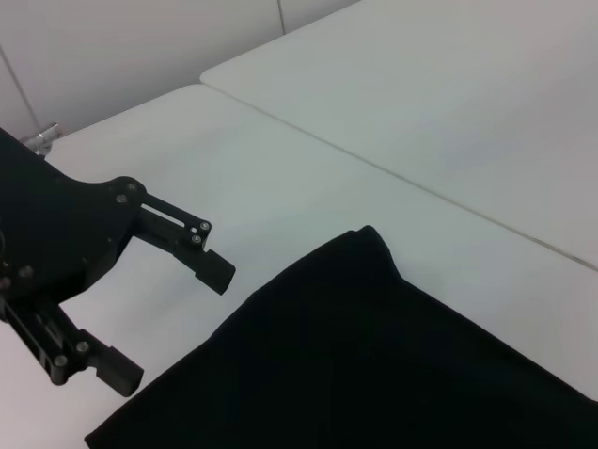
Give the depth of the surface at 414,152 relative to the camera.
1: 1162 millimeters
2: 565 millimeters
2

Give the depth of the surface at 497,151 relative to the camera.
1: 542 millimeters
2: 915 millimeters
1

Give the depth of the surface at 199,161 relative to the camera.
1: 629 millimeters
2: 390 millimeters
1

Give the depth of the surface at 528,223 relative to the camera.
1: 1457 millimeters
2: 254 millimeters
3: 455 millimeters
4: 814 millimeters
3

